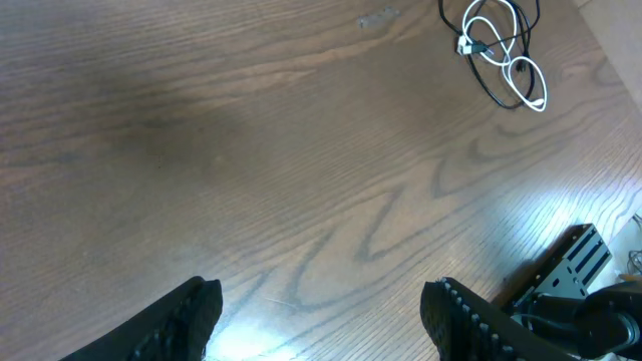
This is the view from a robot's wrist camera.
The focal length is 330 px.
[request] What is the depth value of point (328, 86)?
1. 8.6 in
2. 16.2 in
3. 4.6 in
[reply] 2
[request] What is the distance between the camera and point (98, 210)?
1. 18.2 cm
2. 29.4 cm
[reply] 2
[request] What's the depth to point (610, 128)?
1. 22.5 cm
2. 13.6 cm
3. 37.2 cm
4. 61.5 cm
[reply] 4
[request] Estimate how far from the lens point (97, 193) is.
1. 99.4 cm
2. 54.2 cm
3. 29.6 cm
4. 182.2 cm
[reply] 3
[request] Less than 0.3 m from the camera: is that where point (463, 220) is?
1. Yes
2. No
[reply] 2
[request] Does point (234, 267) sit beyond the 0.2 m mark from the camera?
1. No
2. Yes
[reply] 2
